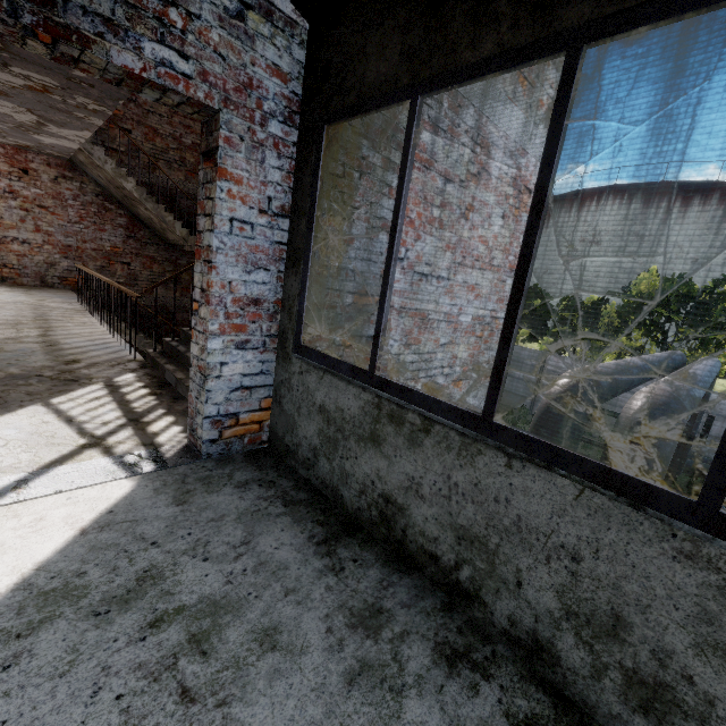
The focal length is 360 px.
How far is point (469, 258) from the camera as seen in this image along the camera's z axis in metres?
4.18

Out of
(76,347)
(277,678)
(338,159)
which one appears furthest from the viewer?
(76,347)

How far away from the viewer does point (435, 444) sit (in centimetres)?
174

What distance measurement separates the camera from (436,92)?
5.52 ft

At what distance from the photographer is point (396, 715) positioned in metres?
1.22

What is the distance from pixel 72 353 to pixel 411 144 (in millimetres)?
4748

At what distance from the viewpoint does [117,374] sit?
3955 millimetres

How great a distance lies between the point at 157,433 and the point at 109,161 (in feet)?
26.4

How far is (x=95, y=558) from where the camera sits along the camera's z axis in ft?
5.40

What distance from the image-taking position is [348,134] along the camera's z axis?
2.69 meters

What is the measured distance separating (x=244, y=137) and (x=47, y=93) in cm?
504

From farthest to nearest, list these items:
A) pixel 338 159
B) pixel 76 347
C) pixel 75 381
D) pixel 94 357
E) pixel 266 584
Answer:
pixel 76 347
pixel 94 357
pixel 75 381
pixel 338 159
pixel 266 584

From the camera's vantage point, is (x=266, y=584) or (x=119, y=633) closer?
(x=119, y=633)

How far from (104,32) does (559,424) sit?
16.6 ft

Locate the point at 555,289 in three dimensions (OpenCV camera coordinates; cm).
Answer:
(4181, -1591, 7894)

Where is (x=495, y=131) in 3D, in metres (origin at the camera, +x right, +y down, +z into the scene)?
(1.42, -2.49, 3.89)

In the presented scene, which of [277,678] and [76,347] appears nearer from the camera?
[277,678]

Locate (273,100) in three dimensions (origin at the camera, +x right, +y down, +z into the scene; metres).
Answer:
(-0.55, -1.64, 2.26)

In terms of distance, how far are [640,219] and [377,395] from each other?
86.2m

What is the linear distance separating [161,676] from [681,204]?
8819 centimetres

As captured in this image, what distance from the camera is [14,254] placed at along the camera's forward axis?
8.94 m

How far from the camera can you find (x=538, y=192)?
1365 mm

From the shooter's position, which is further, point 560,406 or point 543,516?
point 560,406
